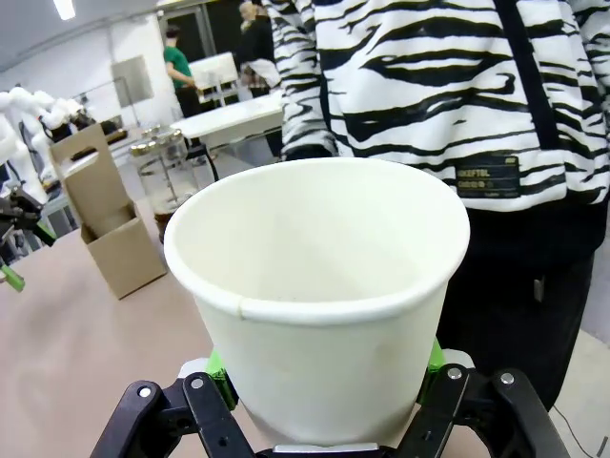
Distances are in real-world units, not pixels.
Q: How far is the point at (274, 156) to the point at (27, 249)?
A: It's about 265.6 centimeters.
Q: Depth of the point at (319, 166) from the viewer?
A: It's roughly 13.3 centimeters from the lens.
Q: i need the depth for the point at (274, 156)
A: Around 375.5 centimeters.
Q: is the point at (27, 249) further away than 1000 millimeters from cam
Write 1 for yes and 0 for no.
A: 1
